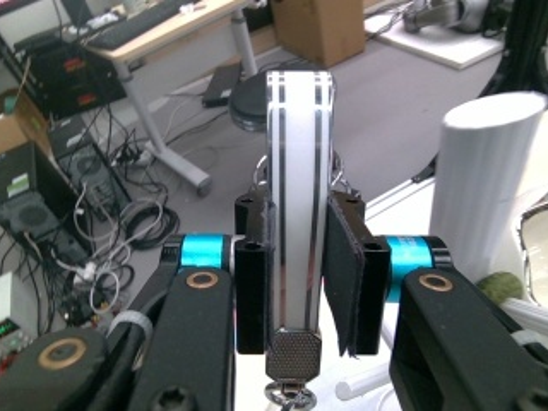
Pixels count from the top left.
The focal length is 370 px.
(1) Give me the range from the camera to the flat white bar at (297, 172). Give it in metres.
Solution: 0.087 m.
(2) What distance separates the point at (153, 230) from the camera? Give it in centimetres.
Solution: 141.4 cm.
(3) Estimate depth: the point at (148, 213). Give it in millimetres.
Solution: 1492 mm.
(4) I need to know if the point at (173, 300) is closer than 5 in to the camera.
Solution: Yes.
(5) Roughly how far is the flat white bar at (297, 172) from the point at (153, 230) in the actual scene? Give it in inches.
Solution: 55.6 in.
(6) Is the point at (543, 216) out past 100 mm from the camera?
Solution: Yes.
